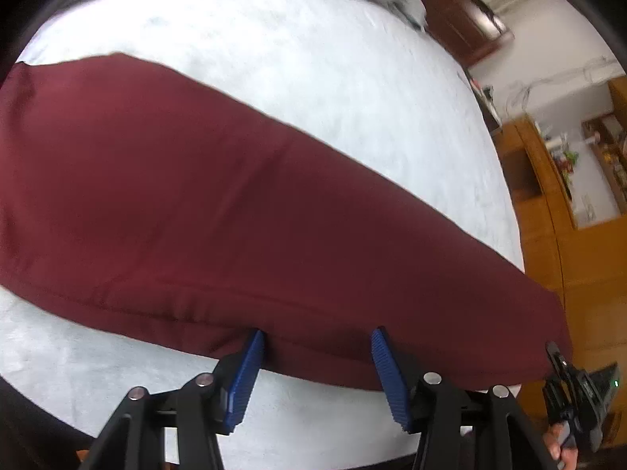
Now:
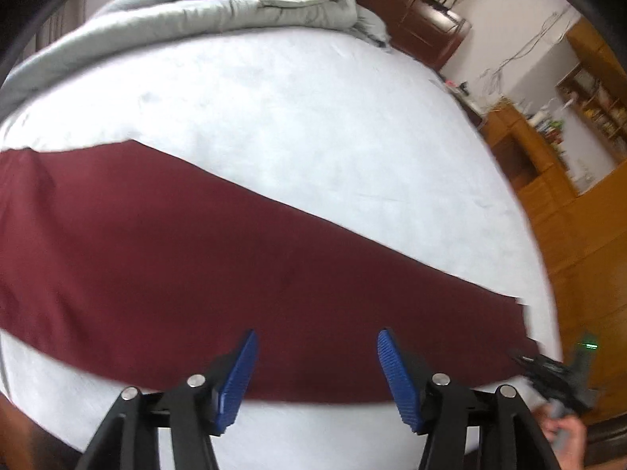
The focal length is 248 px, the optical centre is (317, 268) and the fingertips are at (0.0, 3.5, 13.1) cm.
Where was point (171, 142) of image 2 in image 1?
[165, 62]
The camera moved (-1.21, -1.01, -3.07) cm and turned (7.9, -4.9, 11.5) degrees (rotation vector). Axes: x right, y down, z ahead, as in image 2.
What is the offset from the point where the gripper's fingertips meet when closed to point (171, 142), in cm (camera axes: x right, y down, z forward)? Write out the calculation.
Match in image 1: (165, 62)
Lens distortion: too large to triangulate
Depth ≈ 22.6 cm
Right of the camera ≈ -17.1 cm
Down from the camera ≈ -14.8 cm
From the fingertips = (right, down, depth) - fingertips = (-17.1, -14.8, 22.6) - (0.0, 3.5, 13.1) = (-17.1, -18.3, 9.5) cm
If I closed now, would that point be between the fingertips? no
